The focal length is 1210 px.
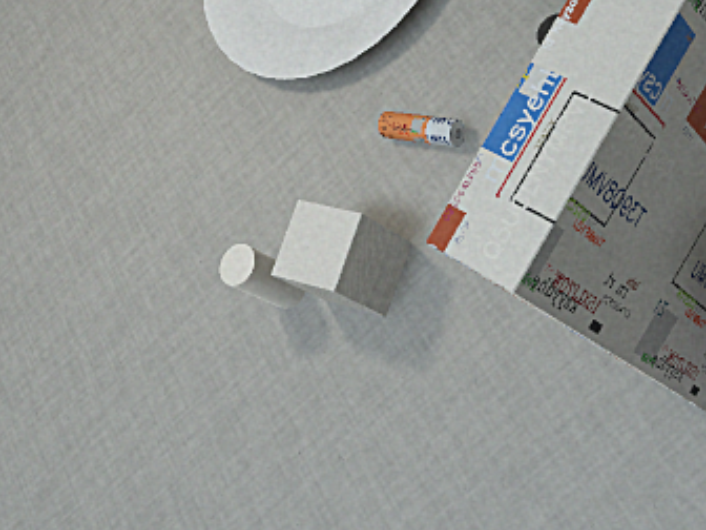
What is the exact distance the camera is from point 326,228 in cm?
91.0

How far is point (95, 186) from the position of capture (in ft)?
3.86

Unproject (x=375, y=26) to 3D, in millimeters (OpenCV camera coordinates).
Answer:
(20, -194, 1018)

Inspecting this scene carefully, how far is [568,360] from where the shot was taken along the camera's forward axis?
2.743 feet

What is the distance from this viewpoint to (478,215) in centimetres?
57.6

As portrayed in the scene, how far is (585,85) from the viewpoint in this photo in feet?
1.85

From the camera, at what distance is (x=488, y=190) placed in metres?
0.58

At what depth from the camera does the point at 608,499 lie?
0.79 metres

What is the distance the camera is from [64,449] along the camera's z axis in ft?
3.60

